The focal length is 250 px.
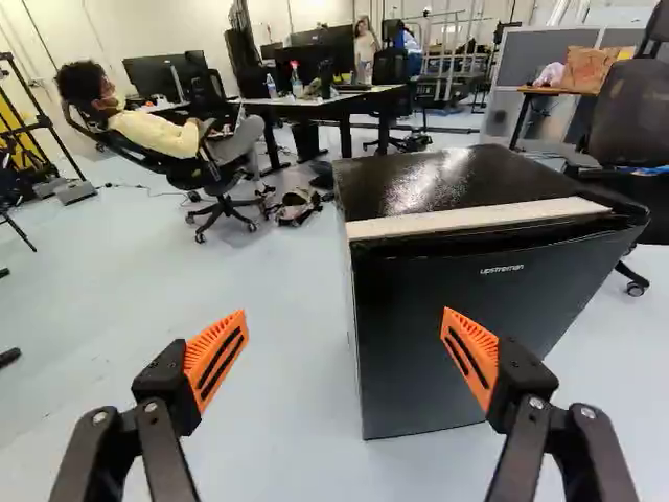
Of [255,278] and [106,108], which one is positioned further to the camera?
[255,278]

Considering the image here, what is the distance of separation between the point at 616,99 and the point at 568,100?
6.609ft

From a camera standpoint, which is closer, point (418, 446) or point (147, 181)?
point (418, 446)

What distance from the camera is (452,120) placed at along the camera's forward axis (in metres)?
4.571

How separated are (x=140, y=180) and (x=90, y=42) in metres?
2.991

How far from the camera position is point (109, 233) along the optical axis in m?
2.256

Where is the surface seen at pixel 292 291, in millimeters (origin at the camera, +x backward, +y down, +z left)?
(-1431, 168, 303)

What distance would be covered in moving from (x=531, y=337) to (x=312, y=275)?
1164 mm

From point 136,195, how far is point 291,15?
5.338m

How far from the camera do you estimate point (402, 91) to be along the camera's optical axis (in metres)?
2.202

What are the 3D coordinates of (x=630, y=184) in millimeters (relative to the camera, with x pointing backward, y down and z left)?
(-1164, -377, -1385)

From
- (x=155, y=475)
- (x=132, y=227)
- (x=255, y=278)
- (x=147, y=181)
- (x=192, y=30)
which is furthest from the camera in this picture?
(x=192, y=30)

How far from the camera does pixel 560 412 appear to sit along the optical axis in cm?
10.7

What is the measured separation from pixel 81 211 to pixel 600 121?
14.805 ft

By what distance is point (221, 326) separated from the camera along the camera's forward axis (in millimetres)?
153

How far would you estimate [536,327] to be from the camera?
1.697ft

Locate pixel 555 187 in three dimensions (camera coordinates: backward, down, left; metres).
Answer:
(-0.457, -0.138, -0.390)

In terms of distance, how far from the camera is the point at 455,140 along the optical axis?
360.5 centimetres

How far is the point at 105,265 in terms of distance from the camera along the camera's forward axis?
1.842 m

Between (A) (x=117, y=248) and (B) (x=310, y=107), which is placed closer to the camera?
(B) (x=310, y=107)

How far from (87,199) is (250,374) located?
374.6 cm

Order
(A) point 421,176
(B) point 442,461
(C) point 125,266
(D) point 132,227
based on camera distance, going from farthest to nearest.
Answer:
(D) point 132,227
(C) point 125,266
(B) point 442,461
(A) point 421,176

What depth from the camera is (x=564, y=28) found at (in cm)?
220.1
